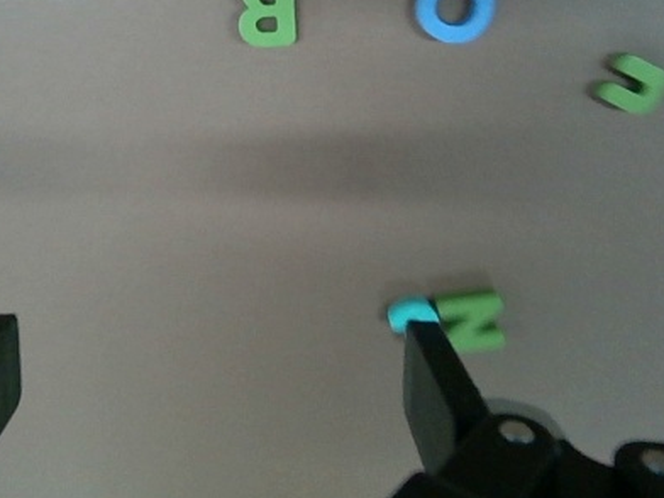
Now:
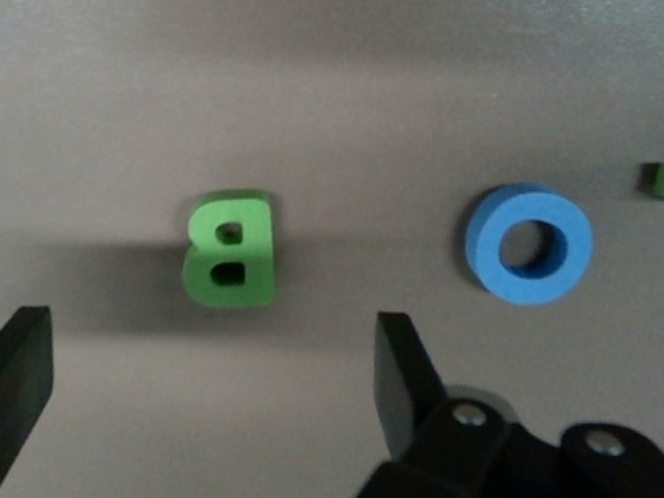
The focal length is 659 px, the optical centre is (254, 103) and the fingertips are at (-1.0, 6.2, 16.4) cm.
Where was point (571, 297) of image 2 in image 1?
[482, 38]
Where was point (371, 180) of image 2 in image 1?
out of view
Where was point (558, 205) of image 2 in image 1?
out of view
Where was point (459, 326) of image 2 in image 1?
[411, 61]
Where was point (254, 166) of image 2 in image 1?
out of view
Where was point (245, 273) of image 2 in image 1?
[277, 23]
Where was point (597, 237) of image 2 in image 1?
[499, 2]
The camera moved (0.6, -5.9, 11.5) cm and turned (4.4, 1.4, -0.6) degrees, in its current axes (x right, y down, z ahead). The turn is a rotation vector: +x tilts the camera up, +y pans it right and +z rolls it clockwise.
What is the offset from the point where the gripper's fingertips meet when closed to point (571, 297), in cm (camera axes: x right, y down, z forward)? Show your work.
In image 1: (482, 38)
Lens distortion: small
Corrected for the turn = (482, 38) rotated by (-4.4, -1.4, 0.6) degrees = (464, 91)
Disparity in y = 91 − 297 = -206 px
Pixels from centre = 91 − 103 = -12 px
Depth = (focal length × move down − pixels from centre × move ahead) ÷ disparity = (659 × (-5.9) − (-12) × 11.5) ÷ (-206) = (-3888.1 − (-138)) ÷ (-206) = -3750.1 ÷ (-206) = 18.2 cm
Right of the camera ≈ 8.9 cm
Down from the camera ≈ 5.4 cm
Offset = (right, down, depth) − fingertips = (8.9, 5.4, 18.2) − (-1.0, 6.2, 16.4) = (9.9, -0.8, 1.8) cm
Would closing now pinch that exact spot? no
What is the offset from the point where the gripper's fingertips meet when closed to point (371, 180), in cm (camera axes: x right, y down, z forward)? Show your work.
In image 1: out of view, so can't triangulate
Depth ≈ 18.2 cm
Right of the camera = (x − centre x) × depth ÷ focal length = (371 − 254) × 18.2 ÷ 659 = 3.2 cm
Down from the camera = (y − centre y) × depth ÷ focal length = (180 − 103) × 18.2 ÷ 659 = 2.1 cm
Offset = (right, down, depth) − fingertips = (3.2, 2.1, 18.2) − (-1.0, 6.2, 16.4) = (4.2, -4.1, 1.8) cm
Would closing now pinch that exact spot? no
